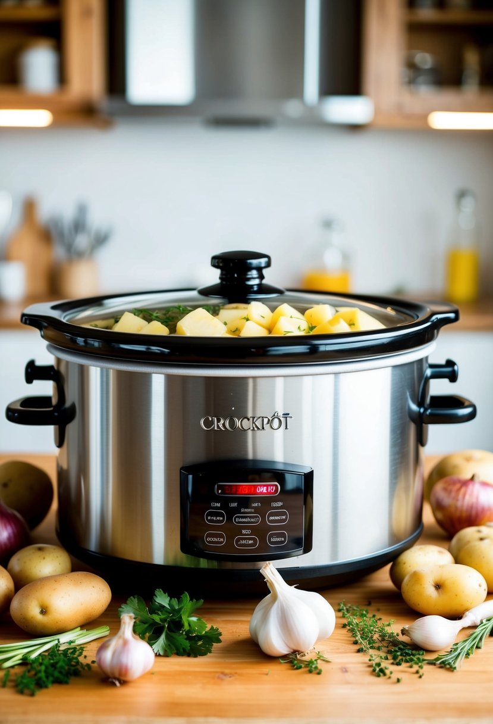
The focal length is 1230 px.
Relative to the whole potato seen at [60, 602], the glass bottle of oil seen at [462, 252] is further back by 1.777 metres.
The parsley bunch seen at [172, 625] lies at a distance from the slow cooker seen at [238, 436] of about 0.164 metres.
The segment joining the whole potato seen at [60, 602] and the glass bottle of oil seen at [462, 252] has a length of 1.940 metres.
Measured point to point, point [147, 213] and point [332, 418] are 1.846 metres apart.
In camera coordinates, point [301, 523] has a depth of 1.056 metres.
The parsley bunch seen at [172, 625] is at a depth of 0.996 metres.
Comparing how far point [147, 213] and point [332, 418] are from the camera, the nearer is point [332, 418].
